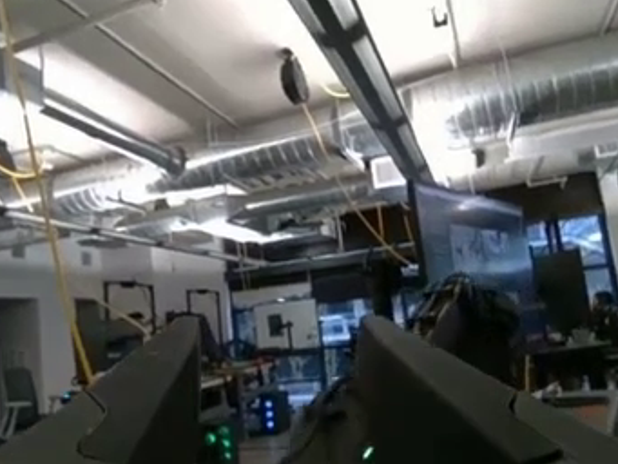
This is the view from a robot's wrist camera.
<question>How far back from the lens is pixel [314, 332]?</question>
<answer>It's 5.56 m away.</answer>
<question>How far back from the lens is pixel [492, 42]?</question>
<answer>It's 3.90 m away.</answer>
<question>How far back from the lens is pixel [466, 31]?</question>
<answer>It's 3.74 m away.</answer>
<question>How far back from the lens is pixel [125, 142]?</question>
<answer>It's 4.12 m away.</answer>
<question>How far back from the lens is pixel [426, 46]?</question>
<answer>It's 3.83 m away.</answer>
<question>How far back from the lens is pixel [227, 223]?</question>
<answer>It's 5.82 m away.</answer>
